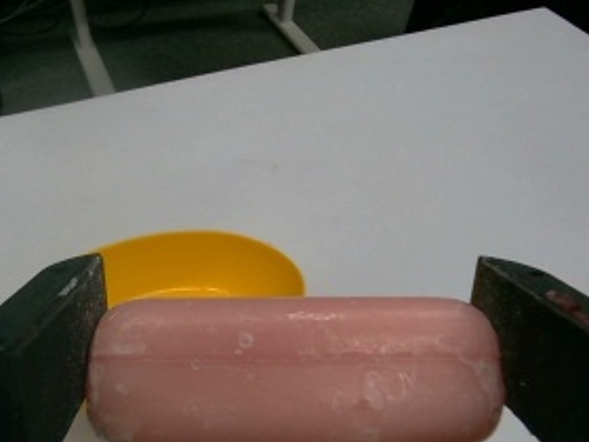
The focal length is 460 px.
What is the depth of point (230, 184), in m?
0.319
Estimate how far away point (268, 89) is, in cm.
38.9
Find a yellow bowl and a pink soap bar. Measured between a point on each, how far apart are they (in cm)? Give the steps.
Yellow bowl: at (175, 264), depth ≈ 22.5 cm
Pink soap bar: at (224, 373), depth ≈ 7.8 cm
Gap in the image plane ≈ 3.3 cm
Depth gap = 22.5 − 7.8 = 14.7 cm
Total distance = √(gap in the image plane² + depth gap²) = √(3.3² + 14.7²) = 15.1 cm
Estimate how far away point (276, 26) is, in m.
1.744
